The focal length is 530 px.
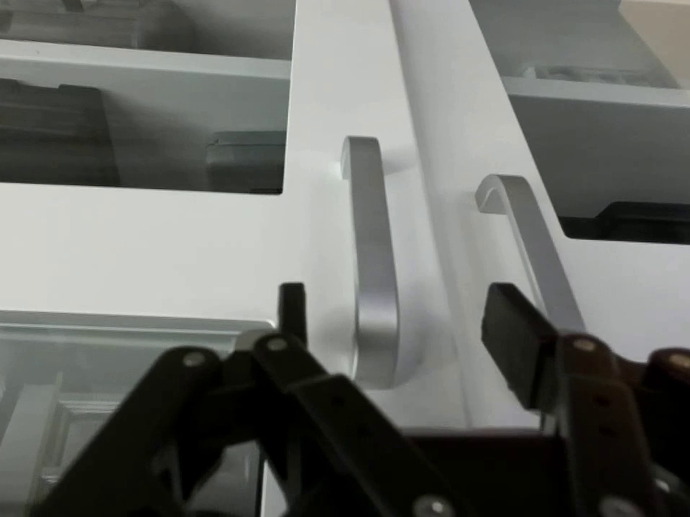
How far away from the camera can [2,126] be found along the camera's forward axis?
1.218 ft

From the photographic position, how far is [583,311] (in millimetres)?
211

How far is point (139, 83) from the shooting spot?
15.88 inches

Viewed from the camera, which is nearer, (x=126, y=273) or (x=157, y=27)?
(x=126, y=273)

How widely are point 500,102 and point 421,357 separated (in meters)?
0.20

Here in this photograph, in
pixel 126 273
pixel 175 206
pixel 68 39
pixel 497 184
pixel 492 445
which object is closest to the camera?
pixel 492 445

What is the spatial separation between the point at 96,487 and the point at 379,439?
0.145 feet

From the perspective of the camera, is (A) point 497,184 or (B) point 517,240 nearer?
(B) point 517,240

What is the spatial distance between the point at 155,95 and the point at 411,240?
294 millimetres

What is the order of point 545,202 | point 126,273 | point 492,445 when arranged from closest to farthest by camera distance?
1. point 492,445
2. point 126,273
3. point 545,202

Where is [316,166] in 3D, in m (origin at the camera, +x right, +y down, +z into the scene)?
(-0.013, -0.040, 0.230)

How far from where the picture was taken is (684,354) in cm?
12.4

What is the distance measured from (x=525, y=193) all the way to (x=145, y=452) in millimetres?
191

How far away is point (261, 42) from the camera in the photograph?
58.4cm

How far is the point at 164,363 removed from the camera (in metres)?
0.11

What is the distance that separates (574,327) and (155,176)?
0.39 meters

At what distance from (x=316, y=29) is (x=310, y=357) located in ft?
0.80

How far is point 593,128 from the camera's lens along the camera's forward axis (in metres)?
0.45

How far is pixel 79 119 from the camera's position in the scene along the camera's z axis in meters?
0.39

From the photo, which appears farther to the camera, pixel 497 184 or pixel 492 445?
pixel 497 184

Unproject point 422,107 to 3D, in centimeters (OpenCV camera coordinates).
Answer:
(4.4, -8.6, 30.3)

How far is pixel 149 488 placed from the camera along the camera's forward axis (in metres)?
0.08

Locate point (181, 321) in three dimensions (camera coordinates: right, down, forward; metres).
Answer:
(-0.055, 0.021, 0.173)
